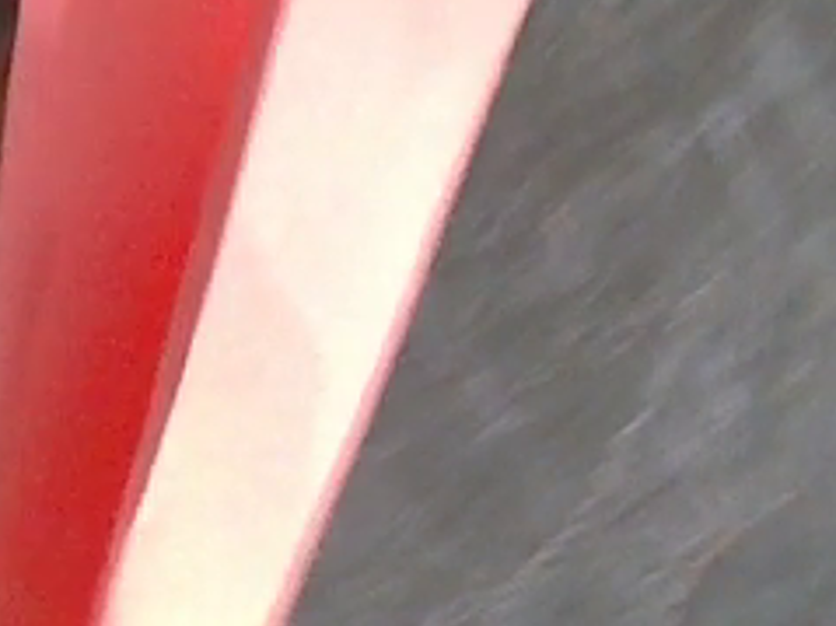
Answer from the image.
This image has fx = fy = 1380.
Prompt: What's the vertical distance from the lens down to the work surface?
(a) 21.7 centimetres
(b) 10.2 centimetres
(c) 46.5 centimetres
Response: b

